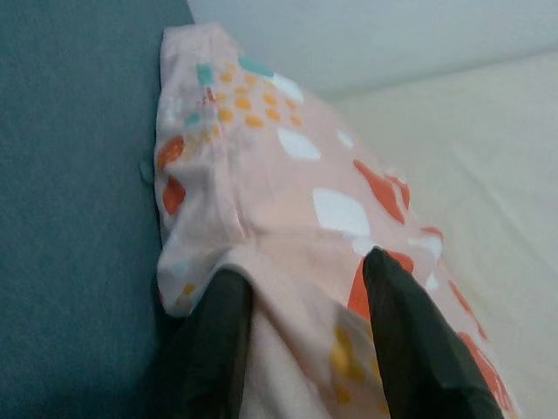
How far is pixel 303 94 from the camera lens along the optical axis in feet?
1.111

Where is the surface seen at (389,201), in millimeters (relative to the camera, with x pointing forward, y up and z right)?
(264, 5, 79)

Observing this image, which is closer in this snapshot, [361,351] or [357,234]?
[361,351]

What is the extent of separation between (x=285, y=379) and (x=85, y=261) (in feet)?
0.455

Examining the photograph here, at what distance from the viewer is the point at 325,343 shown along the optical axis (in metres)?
0.091

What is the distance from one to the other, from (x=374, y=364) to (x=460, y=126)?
628mm

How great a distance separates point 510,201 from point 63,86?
545mm

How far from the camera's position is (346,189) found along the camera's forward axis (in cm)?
22.5

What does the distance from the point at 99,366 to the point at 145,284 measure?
0.066m

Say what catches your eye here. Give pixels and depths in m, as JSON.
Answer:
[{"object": "pillow", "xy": [288, 174], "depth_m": 0.215}]

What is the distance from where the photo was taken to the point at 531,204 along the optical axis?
1.616ft

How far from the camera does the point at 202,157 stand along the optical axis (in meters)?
0.237

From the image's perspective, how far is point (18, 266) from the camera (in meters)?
0.140

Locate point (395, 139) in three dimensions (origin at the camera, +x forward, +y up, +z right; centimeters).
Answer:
(63.1, 12.2, 19.9)

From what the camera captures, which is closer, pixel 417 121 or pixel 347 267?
pixel 347 267

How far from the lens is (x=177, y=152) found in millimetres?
261

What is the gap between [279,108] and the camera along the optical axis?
0.975ft

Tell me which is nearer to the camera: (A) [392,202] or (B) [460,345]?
(B) [460,345]
